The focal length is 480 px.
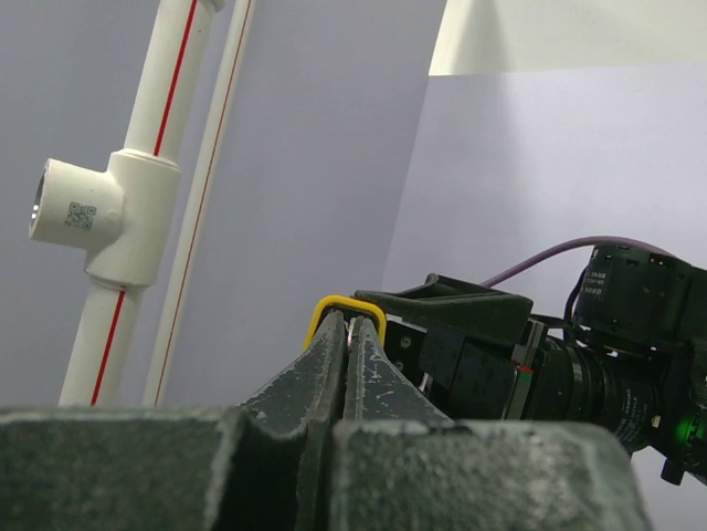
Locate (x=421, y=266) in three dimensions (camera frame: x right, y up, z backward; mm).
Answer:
(135, -1, -941)

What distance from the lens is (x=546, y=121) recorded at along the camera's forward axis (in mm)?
808

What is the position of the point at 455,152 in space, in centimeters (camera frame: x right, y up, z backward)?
(20.0, 22.1, -92.6)

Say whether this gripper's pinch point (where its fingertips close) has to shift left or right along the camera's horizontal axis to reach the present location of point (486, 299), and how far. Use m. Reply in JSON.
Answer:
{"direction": "right", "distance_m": 0.058}

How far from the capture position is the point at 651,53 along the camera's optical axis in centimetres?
72.2

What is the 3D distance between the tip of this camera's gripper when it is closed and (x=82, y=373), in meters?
0.16

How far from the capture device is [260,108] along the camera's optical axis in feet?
2.46

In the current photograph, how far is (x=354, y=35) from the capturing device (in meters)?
0.85

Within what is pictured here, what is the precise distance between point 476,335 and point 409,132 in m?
0.83

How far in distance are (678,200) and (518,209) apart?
0.24 m

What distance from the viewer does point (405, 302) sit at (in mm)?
200

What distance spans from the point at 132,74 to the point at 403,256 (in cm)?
57.4

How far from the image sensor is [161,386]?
2.176 ft

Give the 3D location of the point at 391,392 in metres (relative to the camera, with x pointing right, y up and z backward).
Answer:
(0.007, -0.023, -0.086)

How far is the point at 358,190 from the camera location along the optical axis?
3.011 feet

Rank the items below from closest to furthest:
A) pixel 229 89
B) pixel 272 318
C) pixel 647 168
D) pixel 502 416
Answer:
pixel 502 416 < pixel 229 89 < pixel 647 168 < pixel 272 318

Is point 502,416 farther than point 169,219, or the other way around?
point 169,219

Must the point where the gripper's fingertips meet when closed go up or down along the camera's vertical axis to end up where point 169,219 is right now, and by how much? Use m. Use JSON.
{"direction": "up", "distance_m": 0.042}

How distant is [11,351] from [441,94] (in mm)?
840

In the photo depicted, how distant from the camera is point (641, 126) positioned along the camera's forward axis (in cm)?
70.3

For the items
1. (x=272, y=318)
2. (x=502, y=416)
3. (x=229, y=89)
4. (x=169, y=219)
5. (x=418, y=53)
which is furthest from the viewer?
(x=418, y=53)

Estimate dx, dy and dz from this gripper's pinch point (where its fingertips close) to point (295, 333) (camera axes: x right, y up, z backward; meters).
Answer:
(-0.105, -0.106, -0.726)

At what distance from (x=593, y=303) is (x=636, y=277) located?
0.092ft

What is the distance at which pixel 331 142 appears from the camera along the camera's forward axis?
0.85 m

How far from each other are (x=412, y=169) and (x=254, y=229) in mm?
380

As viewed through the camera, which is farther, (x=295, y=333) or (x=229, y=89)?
(x=295, y=333)
